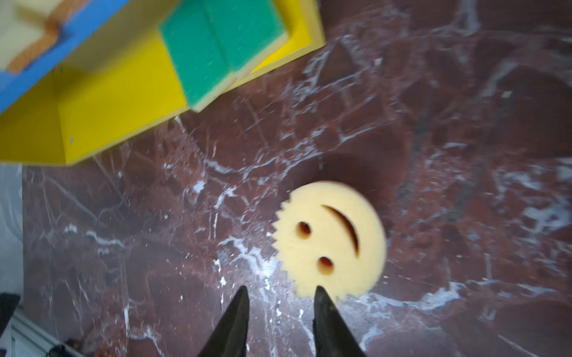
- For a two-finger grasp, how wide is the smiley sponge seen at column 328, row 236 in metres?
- 0.099m
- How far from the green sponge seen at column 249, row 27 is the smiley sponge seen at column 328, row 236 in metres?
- 0.211m
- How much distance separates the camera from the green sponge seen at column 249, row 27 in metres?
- 0.209m
